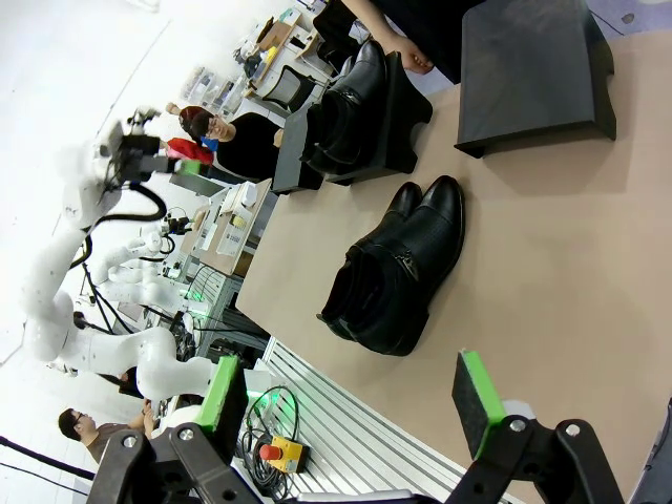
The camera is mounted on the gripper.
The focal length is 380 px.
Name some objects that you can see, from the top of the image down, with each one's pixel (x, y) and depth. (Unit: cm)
cardboard box: [279, 32], 480.1 cm
black shoe stand: [529, 68], 38.6 cm
black office chair: [293, 88], 426.0 cm
black shoe stand: [405, 107], 66.6 cm
black leather shoe: [352, 108], 65.1 cm
black shoe stand: [292, 174], 103.0 cm
black leather shoe: [397, 274], 47.2 cm
black leather shoe: [344, 292], 56.1 cm
yellow emergency stop box: [294, 457], 79.8 cm

